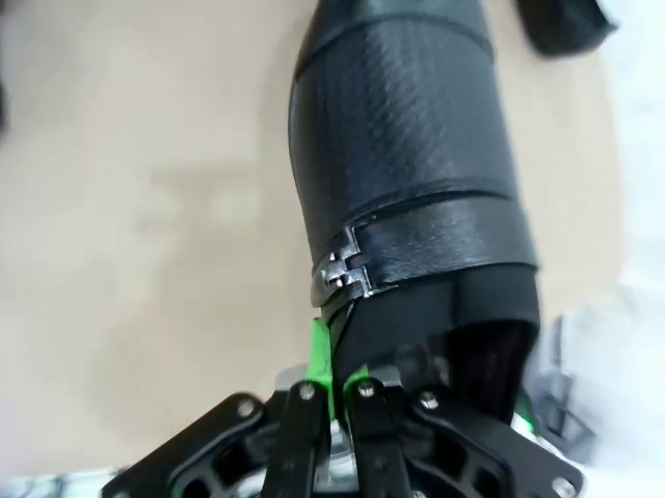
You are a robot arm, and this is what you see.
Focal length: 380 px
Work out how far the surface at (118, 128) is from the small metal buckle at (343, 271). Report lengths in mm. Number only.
221
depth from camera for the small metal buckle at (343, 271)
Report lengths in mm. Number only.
114
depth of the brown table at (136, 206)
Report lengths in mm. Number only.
246
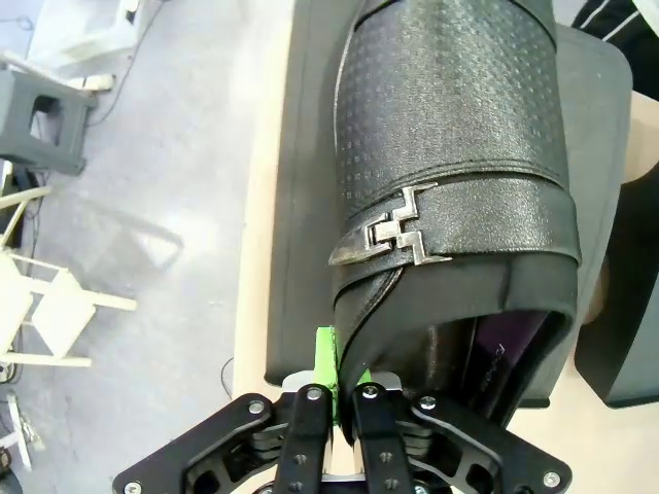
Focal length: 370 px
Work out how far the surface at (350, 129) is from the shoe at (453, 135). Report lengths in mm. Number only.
34
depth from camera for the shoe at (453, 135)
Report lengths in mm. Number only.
93
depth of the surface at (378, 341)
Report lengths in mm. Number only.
99
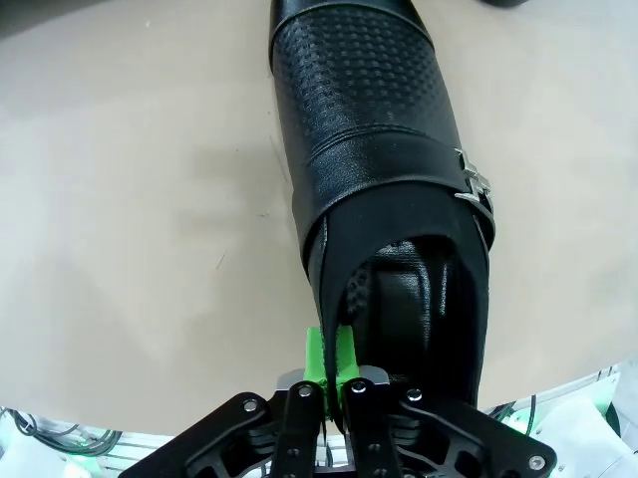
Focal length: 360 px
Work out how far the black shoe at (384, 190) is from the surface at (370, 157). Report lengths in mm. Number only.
13
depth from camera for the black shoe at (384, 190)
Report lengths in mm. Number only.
109
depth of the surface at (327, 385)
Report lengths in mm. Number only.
112
